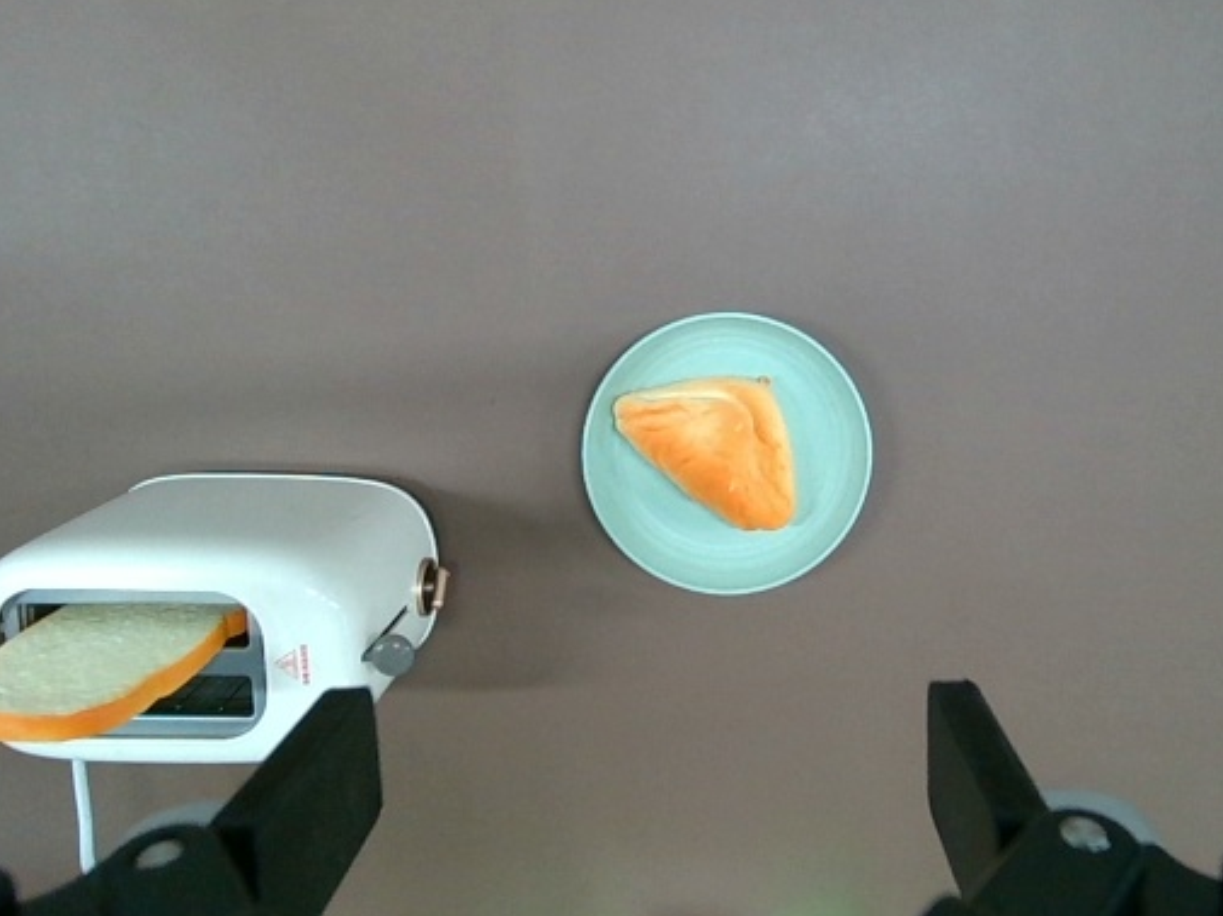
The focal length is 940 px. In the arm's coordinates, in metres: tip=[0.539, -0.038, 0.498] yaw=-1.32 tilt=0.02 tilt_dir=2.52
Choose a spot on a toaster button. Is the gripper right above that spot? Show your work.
Toaster button: at (391, 653)
Going straight down, the gripper lands at: (722, 330)
Error right in the picture ≈ -0.191 m
Error up in the picture ≈ -0.168 m
Picture right, in the arm's axes = (cos(yaw), sin(yaw)) = (cos(-1.32), sin(-1.32)) = (0.248, -0.969)
Picture up, in the arm's axes = (-sin(yaw), cos(yaw)) = (0.969, 0.248)
Move = error right · picture right + error up · picture up = -0.191 · (0.248, -0.969) + (-0.168) · (0.969, 0.248) = (-0.210, 0.143) m
Target = tip + move = (0.539, -0.038) + (-0.210, 0.143) = (0.329, 0.105) m
Distance to move = √((-0.210)² + 0.143²) = 0.254 m
Lined up (within 0.02 m)? 0.254 ≥ 0.02, so no
